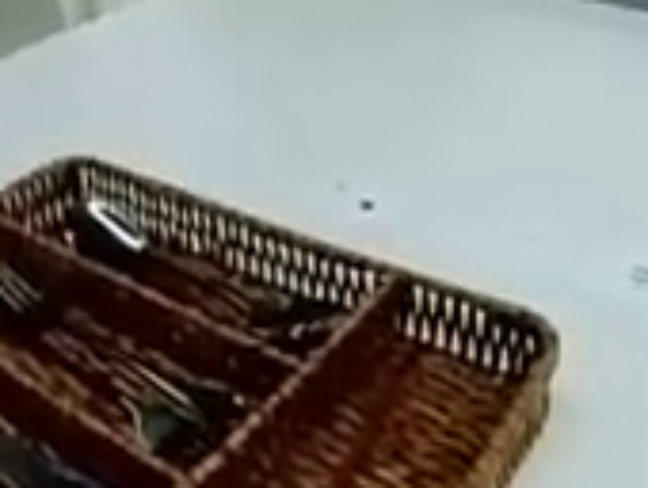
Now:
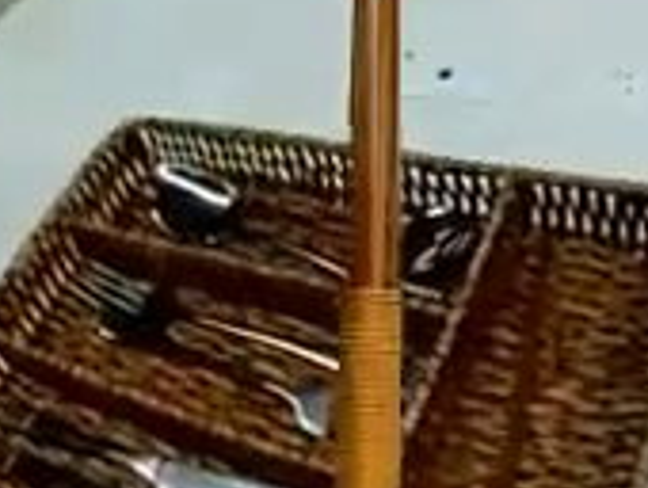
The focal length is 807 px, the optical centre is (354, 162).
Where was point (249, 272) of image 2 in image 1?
[134, 296]
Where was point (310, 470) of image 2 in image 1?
[131, 472]
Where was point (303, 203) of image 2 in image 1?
[204, 270]
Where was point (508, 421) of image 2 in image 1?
[332, 485]
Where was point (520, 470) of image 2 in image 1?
out of view
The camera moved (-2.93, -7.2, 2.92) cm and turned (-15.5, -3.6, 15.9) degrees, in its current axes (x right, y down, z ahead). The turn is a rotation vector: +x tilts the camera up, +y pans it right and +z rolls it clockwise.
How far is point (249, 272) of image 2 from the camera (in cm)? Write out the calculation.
Match in image 1: (134, 296)
Lens distortion: too large to triangulate
Depth by eye ~ 40.1 cm
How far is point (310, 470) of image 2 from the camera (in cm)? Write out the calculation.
Match in image 1: (131, 472)
Lens distortion: too large to triangulate
Depth by eye ~ 31.7 cm
